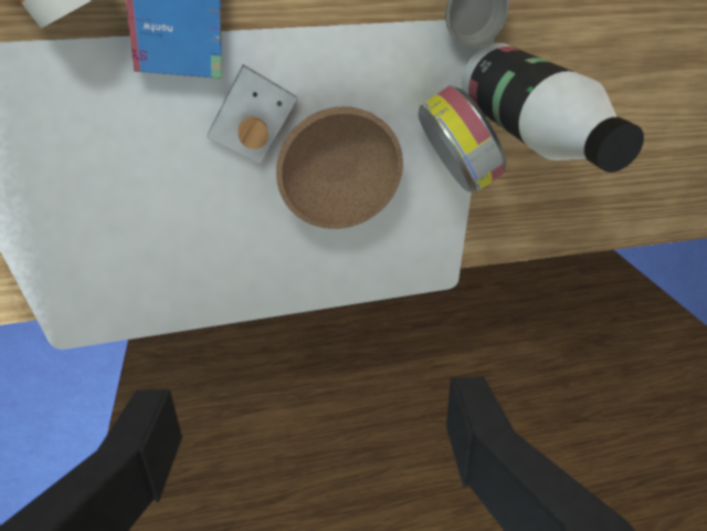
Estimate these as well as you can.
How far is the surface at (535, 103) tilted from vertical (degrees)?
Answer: 1°
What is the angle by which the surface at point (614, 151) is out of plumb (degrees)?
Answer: 90°
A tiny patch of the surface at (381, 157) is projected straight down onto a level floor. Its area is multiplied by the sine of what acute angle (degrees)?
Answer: 50°
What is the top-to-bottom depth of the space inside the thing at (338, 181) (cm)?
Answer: 2.8 cm
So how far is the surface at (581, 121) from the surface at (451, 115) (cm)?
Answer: 9.5 cm
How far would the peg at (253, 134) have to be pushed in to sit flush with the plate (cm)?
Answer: 0.8 cm
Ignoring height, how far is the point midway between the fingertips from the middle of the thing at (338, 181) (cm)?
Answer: 8.0 cm
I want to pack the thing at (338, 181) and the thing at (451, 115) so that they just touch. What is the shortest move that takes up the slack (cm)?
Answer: 2.5 cm
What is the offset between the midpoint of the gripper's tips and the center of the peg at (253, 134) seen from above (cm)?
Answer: 1.5 cm
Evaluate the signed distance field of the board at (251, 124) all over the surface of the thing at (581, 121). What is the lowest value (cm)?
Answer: 14.3 cm
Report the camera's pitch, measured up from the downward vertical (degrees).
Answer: 37°
